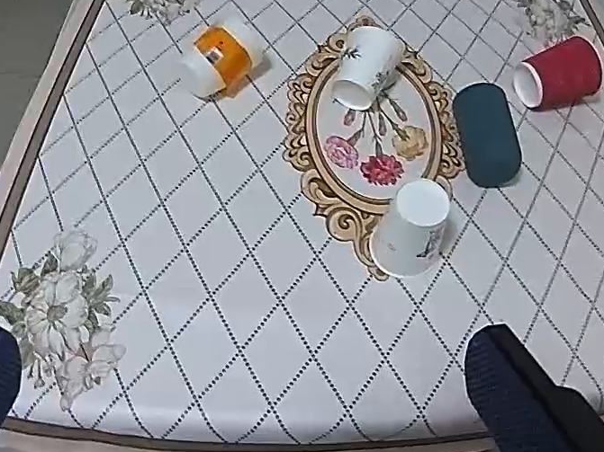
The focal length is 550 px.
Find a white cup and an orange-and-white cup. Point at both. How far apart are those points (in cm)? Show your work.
White cup: pixel (408, 236), depth ≈ 48.2 cm
Orange-and-white cup: pixel (228, 49), depth ≈ 64.8 cm
Offset across the image ≈ 26.2 cm
Depth offset = 64.8 − 48.2 = 16.6 cm
Straight-line distance = √(offset across the image² + depth offset²) = √(26.2² + 16.6²) = 31.0 cm
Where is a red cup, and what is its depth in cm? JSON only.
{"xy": [563, 74], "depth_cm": 60.8}
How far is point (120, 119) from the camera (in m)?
0.68
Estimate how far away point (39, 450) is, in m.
0.48
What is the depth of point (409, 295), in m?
0.52
